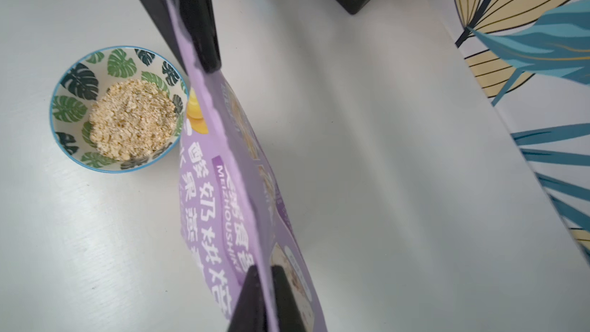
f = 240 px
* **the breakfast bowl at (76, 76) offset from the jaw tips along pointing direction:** 17.2 cm
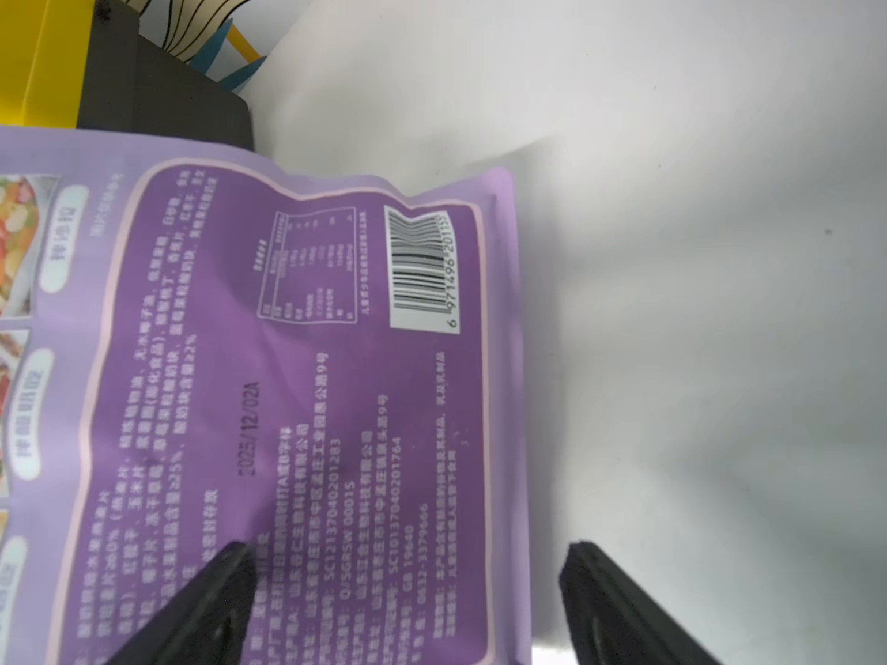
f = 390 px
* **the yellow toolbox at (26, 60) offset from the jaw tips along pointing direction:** 23.6 cm
